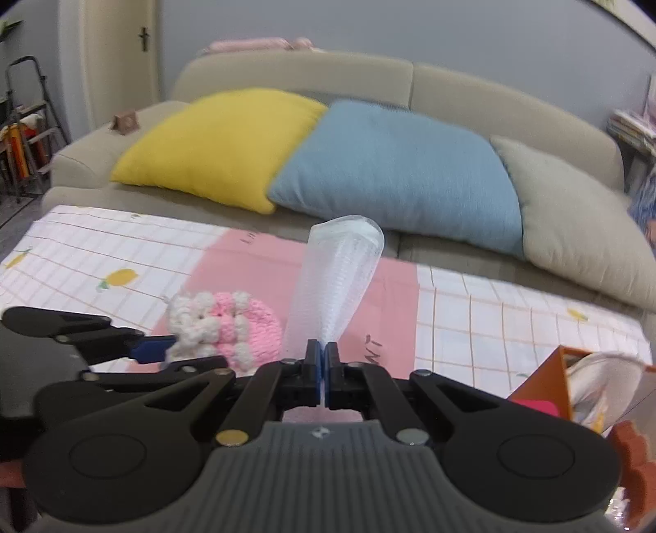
### Which sits closer to the camera, point [424, 155] or point [396, 96], in this frame?
point [424, 155]

### What distance separates point [235, 42] from the camera?
around 103.7 cm

### Camera distance of point [201, 272]?
around 39.3 cm

### Of point [547, 249] and point [287, 47], which has the smaller depth?
point [547, 249]

### Point [396, 96] to point [441, 310], how far?
around 87.8 cm

### Let me check the distance from point [547, 249] to point [201, 272].
around 51.6 cm

### Distance of point [441, 310] from the lens?
around 36.5 cm

